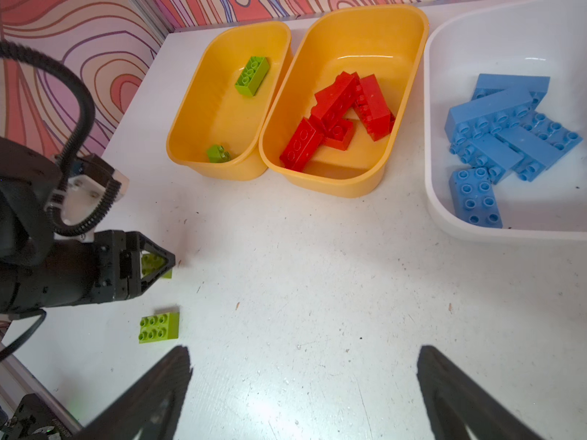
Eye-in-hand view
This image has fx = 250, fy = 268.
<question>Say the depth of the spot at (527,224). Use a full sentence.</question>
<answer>The spot at (527,224) sits 241 mm from the camera.</answer>
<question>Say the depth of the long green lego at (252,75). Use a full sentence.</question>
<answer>The long green lego at (252,75) sits 428 mm from the camera.</answer>
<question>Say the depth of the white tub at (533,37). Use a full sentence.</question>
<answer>The white tub at (533,37) sits 273 mm from the camera.</answer>
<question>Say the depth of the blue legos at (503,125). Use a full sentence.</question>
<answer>The blue legos at (503,125) sits 241 mm from the camera.</answer>
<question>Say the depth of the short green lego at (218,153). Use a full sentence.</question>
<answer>The short green lego at (218,153) sits 377 mm from the camera.</answer>
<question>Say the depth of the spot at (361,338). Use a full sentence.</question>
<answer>The spot at (361,338) sits 265 mm from the camera.</answer>
